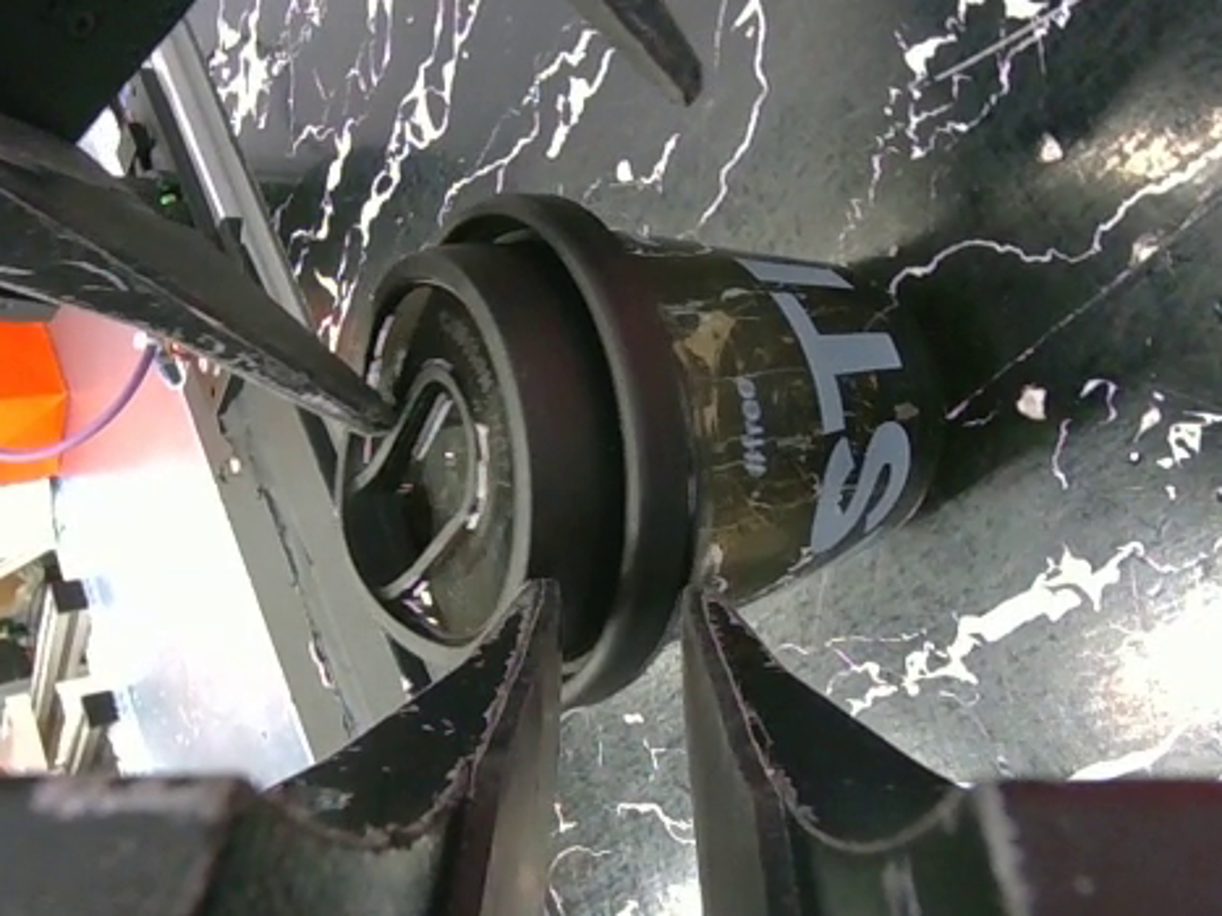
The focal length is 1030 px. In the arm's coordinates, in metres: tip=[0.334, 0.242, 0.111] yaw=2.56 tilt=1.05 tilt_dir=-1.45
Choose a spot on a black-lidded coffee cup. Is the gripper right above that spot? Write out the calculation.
Black-lidded coffee cup: at (642, 417)
Spot straight below the gripper: (655, 599)
Gap right in the picture ~ 0.000 m
Gap up in the picture ~ 0.027 m
Picture right, in the arm's axes = (cos(yaw), sin(yaw)) = (cos(2.56), sin(2.56)) = (-0.836, 0.549)
Picture up, in the arm's axes = (-sin(yaw), cos(yaw)) = (-0.549, -0.836)
Move = gap right * picture right + gap up * picture up = 0.000 * (-0.836, 0.549) + 0.027 * (-0.549, -0.836) = (-0.015, -0.023) m
Goal = tip + move = (0.334, 0.242) + (-0.015, -0.023) = (0.319, 0.219) m
Distance to move = sqrt((-0.015)**2 + (-0.023)**2) = 0.027 m
Lined up (within 0.02 m)? 0.027 >= 0.02, so no
